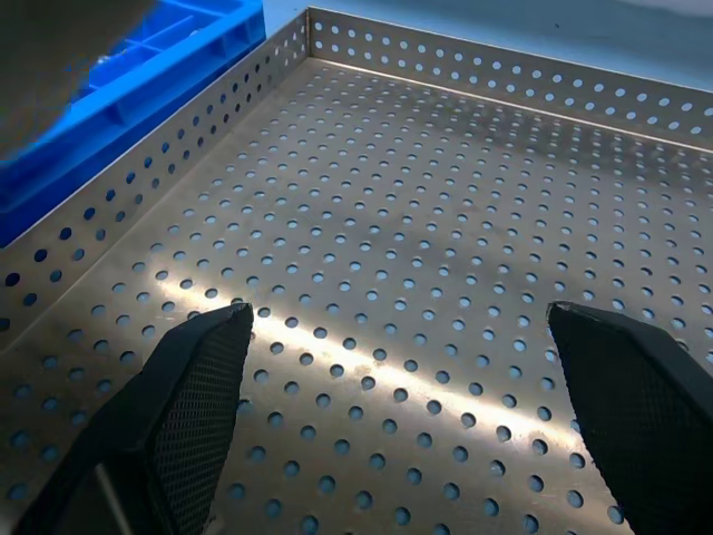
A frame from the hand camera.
Input: Find which of the point at x=628, y=483 and the point at x=577, y=70 lies farther from the camera.
Output: point at x=577, y=70
Input: Report the depth value at the point at x=318, y=482. In centimeters, please. Digits only.
Output: 18.5
Input: Given the point at x=351, y=94 and the point at x=419, y=163, return the one farther from the camera.
Output: point at x=351, y=94
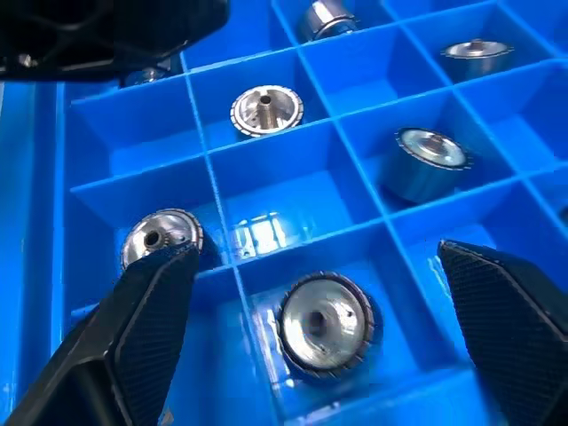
Input: Find which of the point at x=114, y=411 and the point at x=443, y=134 lies farther from the camera.
Output: point at x=443, y=134
Input: Report the depth value at the point at x=555, y=53. In centimeters, please. Digits only.
Output: 14.6
Input: Given the point at x=272, y=272 and the point at x=480, y=342, return the one farther from the camera.
Output: point at x=272, y=272
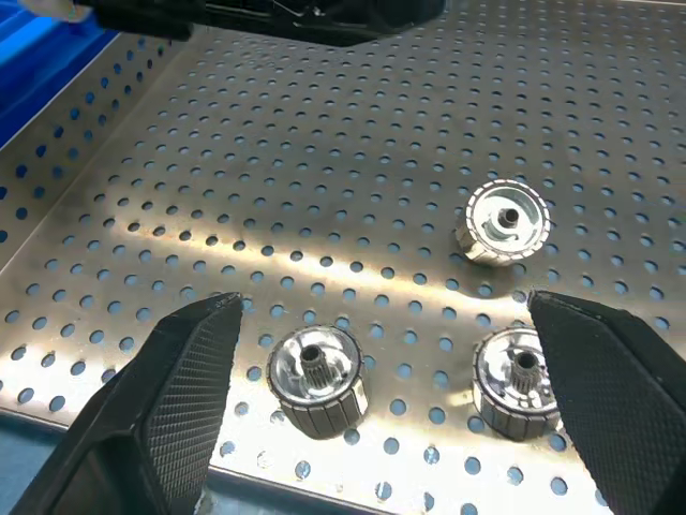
Input: Find which of the point at x=461, y=457 and the point at x=304, y=246 lies farther from the camera.
Output: point at x=304, y=246
Input: Report the depth value at the point at x=560, y=24. In centimeters, please. Digits only.
Output: 34.3
Input: Given the point at x=108, y=232 and the point at x=226, y=108, return the one farther from the camera.
Output: point at x=226, y=108
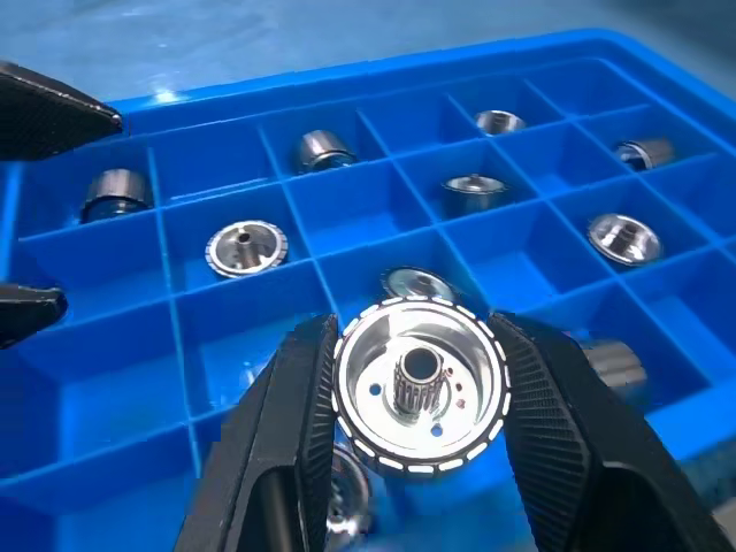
Input: Find which of the point at x=207, y=350 and the point at x=653, y=106 lies farther from the camera.
Output: point at x=653, y=106
Input: Report the depth value at the point at x=373, y=513. In centimeters, please. Digits only.
Output: 13.6
Input: Given the point at x=152, y=62 and the point at x=520, y=362, return the one farther from the camera.
Output: point at x=152, y=62
